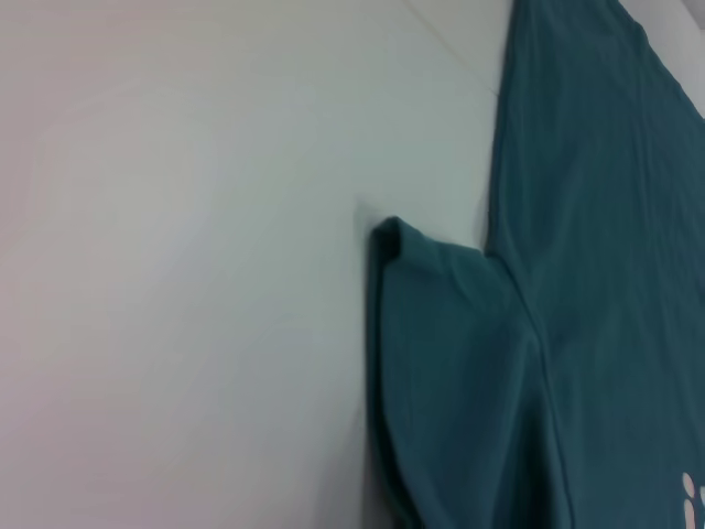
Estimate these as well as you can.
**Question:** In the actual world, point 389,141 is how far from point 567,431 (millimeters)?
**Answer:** Approx. 150mm

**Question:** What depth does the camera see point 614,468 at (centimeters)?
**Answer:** Approx. 31.9cm

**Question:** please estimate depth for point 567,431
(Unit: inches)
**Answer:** Approx. 11.8in

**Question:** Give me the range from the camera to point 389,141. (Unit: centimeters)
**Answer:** Approx. 29.2cm

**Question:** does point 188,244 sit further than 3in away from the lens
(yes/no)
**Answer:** Yes

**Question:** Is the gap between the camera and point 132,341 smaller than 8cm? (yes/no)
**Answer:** No

